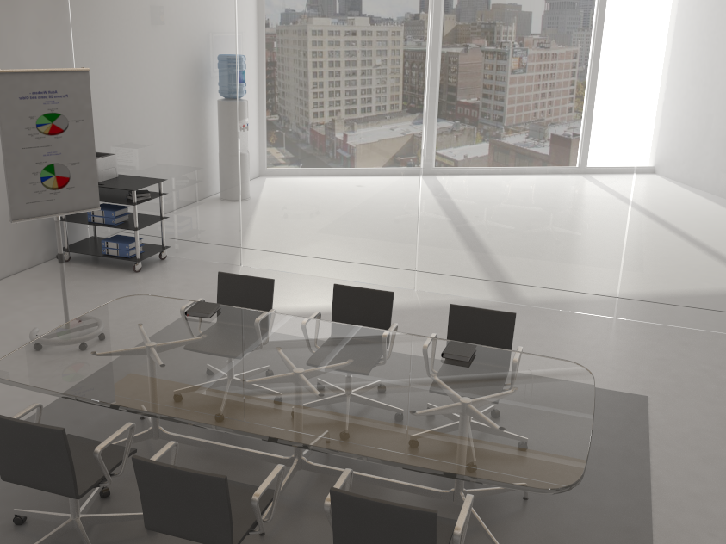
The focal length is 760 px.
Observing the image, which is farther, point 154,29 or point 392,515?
point 154,29

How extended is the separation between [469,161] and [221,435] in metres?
3.45

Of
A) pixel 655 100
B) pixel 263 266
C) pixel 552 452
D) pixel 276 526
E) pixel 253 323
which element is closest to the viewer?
pixel 552 452

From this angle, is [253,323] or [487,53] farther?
[487,53]

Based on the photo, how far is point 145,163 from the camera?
8013 mm

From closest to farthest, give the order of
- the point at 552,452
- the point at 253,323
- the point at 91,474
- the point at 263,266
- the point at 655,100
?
the point at 552,452 → the point at 91,474 → the point at 253,323 → the point at 655,100 → the point at 263,266

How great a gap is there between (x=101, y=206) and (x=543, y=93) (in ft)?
14.7

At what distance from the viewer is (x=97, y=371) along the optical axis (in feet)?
13.1

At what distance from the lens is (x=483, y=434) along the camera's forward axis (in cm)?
348

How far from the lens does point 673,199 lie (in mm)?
6412

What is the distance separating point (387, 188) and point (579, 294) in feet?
6.66

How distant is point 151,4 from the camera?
7459 mm

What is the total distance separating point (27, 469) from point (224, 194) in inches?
183

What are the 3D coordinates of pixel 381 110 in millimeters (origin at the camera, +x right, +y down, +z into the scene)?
(175, -1487, 7014)

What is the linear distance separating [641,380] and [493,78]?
111 inches

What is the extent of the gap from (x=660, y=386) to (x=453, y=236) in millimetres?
2365

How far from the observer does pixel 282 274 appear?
307 inches

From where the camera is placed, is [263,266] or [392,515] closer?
[392,515]

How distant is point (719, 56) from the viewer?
5984 millimetres

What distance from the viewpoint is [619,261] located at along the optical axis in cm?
671

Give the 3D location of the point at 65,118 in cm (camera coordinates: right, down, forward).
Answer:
(-215, -112, 559)

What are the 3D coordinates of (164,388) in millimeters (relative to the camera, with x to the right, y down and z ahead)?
(-983, 580, 3827)

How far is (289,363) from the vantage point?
4.14 meters
